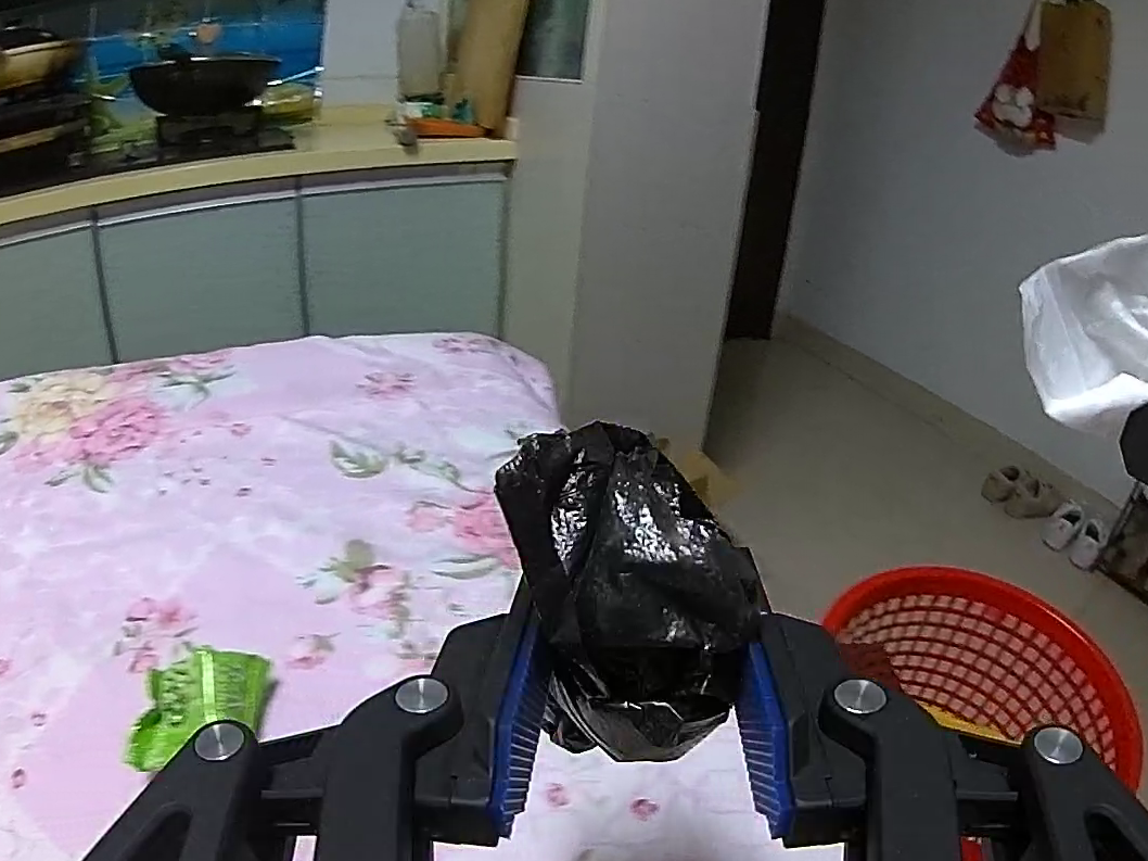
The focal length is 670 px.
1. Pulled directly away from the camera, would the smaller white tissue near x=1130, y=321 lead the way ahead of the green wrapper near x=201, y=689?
no
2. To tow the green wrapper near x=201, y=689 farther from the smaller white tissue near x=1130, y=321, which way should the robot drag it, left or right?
left
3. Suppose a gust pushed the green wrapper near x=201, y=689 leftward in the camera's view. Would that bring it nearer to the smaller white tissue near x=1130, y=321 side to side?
no
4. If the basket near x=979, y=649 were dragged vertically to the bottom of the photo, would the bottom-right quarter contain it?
yes
